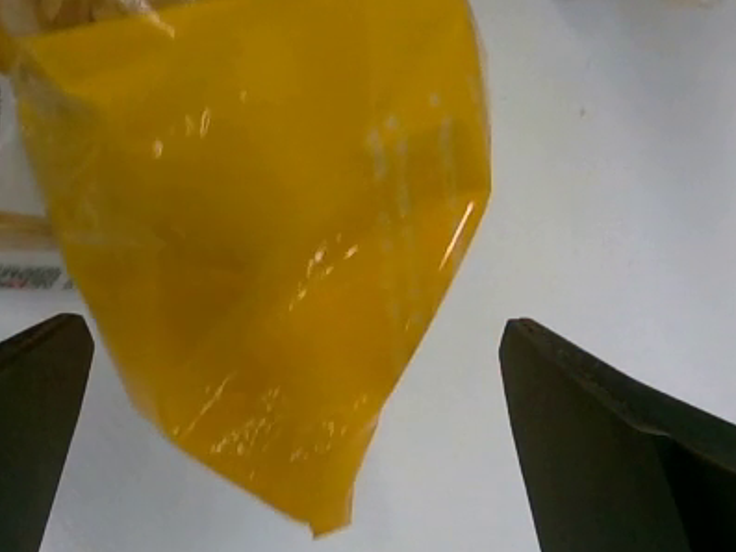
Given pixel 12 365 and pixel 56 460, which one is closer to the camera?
pixel 12 365

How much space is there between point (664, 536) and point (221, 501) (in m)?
0.24

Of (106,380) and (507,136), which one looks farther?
(507,136)

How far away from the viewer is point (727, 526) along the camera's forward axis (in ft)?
0.24

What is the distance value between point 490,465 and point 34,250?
24.5 centimetres

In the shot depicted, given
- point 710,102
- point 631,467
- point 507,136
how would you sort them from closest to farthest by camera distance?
1. point 631,467
2. point 507,136
3. point 710,102

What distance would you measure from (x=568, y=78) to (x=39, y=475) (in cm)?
27.5

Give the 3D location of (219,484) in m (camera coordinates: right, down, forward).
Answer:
(-0.060, 0.084, 0.294)

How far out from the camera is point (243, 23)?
14.0 cm

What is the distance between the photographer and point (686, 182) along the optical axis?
37.4 cm

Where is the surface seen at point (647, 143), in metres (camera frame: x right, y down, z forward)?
(0.134, -0.064, 0.355)

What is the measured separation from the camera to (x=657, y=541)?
0.09 meters

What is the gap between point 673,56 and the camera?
13.69 inches

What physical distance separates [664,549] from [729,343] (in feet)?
1.24

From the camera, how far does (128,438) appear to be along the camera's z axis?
271mm

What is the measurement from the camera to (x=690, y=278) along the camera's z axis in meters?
0.39

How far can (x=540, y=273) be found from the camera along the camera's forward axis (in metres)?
0.34

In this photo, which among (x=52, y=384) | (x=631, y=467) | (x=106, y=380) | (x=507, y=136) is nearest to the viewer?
(x=631, y=467)

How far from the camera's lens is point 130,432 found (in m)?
0.27

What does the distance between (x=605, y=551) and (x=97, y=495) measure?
0.22 m

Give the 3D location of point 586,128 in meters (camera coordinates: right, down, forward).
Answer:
(0.099, -0.067, 0.335)

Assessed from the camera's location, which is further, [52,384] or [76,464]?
[76,464]

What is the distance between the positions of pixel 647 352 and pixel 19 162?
12.78 inches
